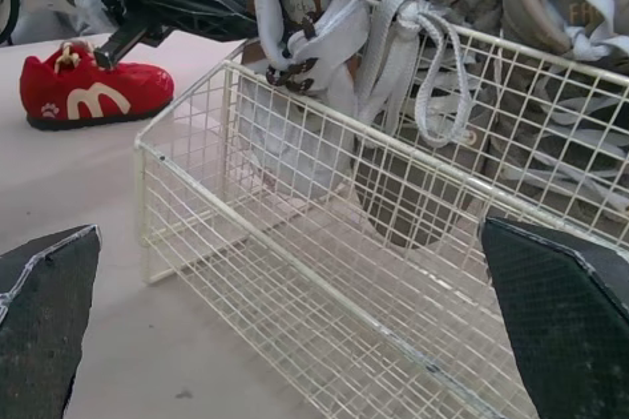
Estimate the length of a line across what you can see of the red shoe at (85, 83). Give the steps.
Physical size ≈ 14.6 cm
Edges: (20, 92), (167, 73)
Apparent size = sqrt((167 - 20)^2 + (92 - 73)^2) = 148 px
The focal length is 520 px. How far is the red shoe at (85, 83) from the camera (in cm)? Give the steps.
Depth = focal length * physical size / apparent size = 520 * 14.6 / 148 = 51.3 cm
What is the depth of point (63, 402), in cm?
8.0
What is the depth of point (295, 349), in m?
0.32
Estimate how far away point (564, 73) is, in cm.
23.2
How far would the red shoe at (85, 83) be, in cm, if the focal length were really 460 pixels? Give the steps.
Depth = focal length * physical size / apparent size = 460 * 14.6 / 148 = 45.4 cm
